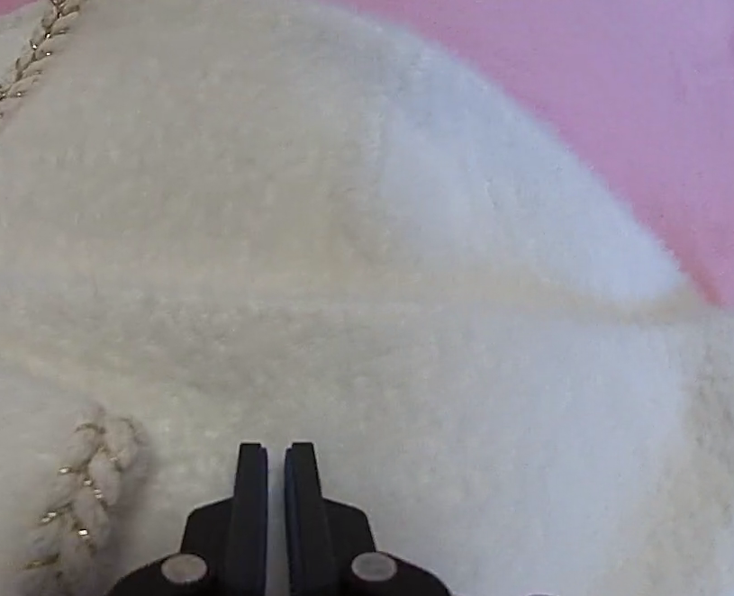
| pixel <207, 226> camera distance | 14 cm |
| viewer distance to pixel <385, 254> | 15 cm |
| more distant: pixel <344, 465> or pixel <637, 374> | pixel <637, 374> |
| pixel <663, 404> camera distance | 14 cm |
| 3D dist pixel <207, 226> to pixel <449, 72> | 10 cm |
| depth reading for pixel <449, 72> | 18 cm |
| measured depth of pixel <244, 205> | 14 cm |
| Euclidean distance pixel <385, 254> to pixel <344, 465> | 6 cm |
